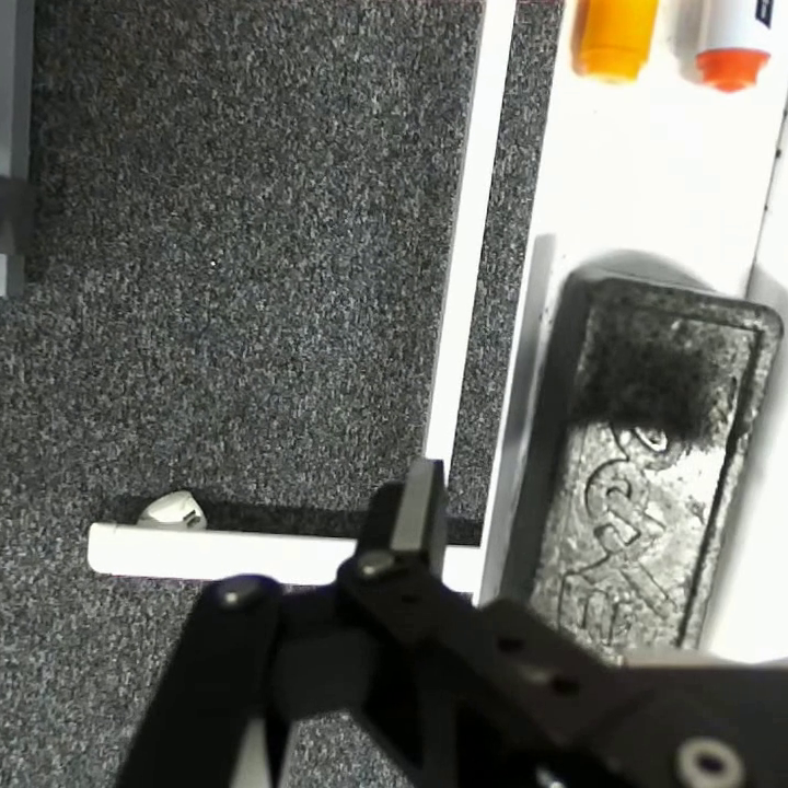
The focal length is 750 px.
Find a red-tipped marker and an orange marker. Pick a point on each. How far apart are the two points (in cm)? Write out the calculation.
Red-tipped marker: pixel (736, 45), depth ≈ 17.8 cm
Orange marker: pixel (616, 41), depth ≈ 17.7 cm
Gap in the image plane ≈ 2.9 cm
Depth gap = 17.8 - 17.7 = 0.1 cm
Total distance = sqrt(gap in the image plane^2 + depth gap^2) = sqrt(2.9^2 + 0.1^2) = 2.9 cm
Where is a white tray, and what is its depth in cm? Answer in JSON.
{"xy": [662, 187], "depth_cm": 19.6}
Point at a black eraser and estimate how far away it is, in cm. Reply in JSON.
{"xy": [649, 466], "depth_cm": 18.5}
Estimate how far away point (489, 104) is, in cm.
77.9
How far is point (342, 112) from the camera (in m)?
0.901
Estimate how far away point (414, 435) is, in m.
1.003
